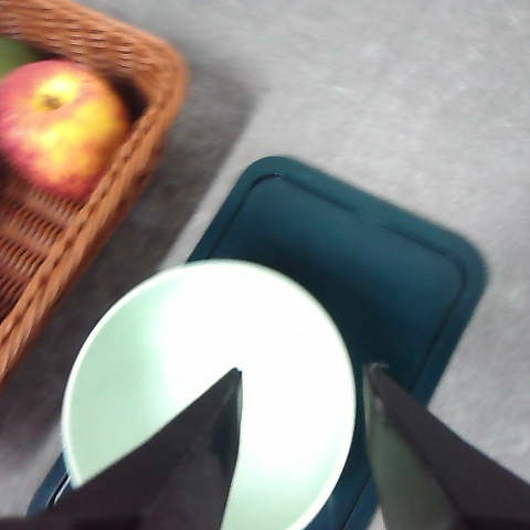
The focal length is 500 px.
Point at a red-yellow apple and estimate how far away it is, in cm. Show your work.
Position in the image: (60, 118)
Opposite edges: (23, 174), (86, 69)
Apparent size = √((86 − 23)² + (174 − 69)²) = 122 px
Actual size ≈ 6.6 cm
Distance = focal length × actual size / apparent size = 500 × 6.6 / 122 = 27.0 cm
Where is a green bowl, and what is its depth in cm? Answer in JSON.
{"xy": [204, 319], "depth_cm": 25.8}
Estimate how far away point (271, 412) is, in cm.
26.6
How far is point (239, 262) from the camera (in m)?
0.302
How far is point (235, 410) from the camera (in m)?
0.109
